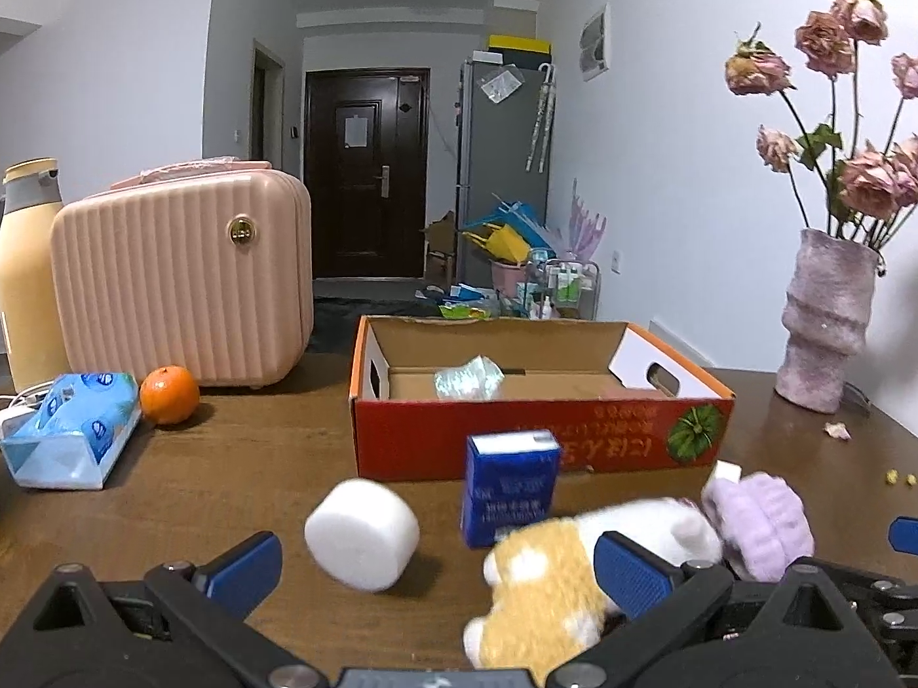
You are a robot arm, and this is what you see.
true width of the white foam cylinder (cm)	5.8
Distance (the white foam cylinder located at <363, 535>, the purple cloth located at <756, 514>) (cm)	24.3
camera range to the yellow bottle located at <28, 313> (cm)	44.2
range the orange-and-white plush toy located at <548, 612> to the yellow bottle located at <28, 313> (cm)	64.8
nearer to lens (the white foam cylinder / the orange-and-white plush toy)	orange-and-white plush toy
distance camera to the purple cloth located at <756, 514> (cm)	26.1
